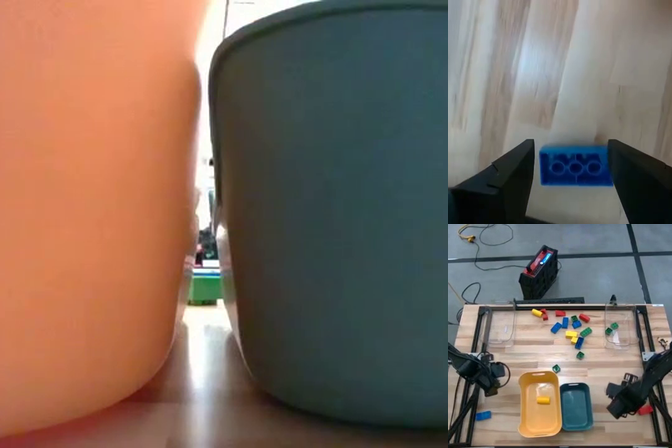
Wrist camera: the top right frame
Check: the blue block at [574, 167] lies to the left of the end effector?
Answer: no
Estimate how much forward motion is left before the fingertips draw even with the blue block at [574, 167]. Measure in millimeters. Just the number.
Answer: 58
